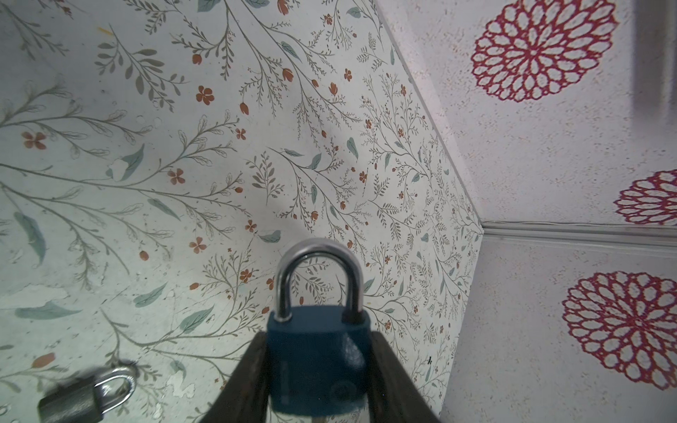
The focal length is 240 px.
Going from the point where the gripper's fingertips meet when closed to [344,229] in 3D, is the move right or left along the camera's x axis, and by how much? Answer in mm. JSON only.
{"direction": "right", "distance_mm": 38}

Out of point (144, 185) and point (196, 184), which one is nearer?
point (144, 185)

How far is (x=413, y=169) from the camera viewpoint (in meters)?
0.463

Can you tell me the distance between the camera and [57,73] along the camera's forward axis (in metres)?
0.171

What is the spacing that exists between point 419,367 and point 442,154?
0.427 metres

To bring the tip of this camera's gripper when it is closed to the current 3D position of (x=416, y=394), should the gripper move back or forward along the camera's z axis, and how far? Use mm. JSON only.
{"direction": "back", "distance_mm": 30}

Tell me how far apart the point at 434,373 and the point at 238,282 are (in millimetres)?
502

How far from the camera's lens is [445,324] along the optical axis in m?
0.544

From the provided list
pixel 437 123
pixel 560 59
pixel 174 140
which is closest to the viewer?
pixel 174 140

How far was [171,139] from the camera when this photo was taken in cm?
21.4

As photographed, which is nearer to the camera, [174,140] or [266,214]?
[174,140]

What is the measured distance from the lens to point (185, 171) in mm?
221

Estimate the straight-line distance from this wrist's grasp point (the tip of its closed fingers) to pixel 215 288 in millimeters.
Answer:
177

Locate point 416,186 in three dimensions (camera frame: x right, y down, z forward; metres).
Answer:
(0.195, -0.043, 0.470)

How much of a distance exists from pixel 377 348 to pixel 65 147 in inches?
9.52

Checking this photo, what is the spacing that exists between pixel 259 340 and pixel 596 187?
739 mm

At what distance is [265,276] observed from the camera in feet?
0.886

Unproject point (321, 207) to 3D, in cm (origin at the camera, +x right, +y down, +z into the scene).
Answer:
(0.3, -0.3, 32.0)

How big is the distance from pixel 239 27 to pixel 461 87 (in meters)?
0.441

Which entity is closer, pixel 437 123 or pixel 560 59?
pixel 560 59

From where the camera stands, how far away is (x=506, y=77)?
1.407ft

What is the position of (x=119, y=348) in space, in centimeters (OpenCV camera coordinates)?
(-16.2, 10.6, 19.2)

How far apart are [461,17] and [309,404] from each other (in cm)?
53.9

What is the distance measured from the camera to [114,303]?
0.190 meters

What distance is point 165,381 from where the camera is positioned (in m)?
0.211

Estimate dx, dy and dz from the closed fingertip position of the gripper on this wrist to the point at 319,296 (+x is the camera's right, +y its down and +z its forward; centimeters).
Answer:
(0.2, 5.9, 22.4)

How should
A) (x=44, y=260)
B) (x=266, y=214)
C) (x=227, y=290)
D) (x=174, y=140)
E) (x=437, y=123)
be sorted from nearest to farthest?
(x=44, y=260), (x=174, y=140), (x=227, y=290), (x=266, y=214), (x=437, y=123)
